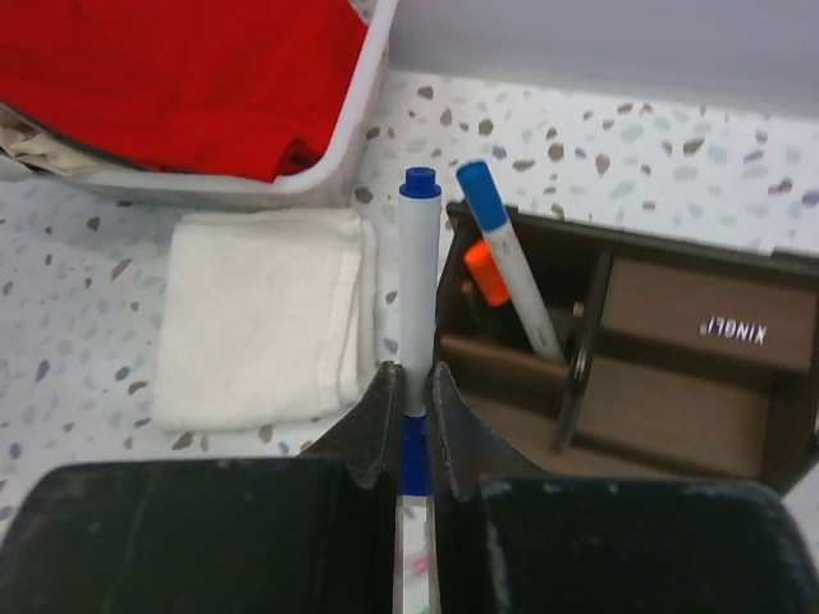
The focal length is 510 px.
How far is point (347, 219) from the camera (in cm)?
41.6
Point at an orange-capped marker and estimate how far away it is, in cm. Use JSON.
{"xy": [479, 259], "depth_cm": 26.7}
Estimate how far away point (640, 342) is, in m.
0.251
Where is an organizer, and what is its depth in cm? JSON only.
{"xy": [689, 374], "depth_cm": 26.6}
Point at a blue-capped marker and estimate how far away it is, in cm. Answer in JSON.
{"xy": [474, 175], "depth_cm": 22.5}
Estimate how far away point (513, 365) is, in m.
0.255
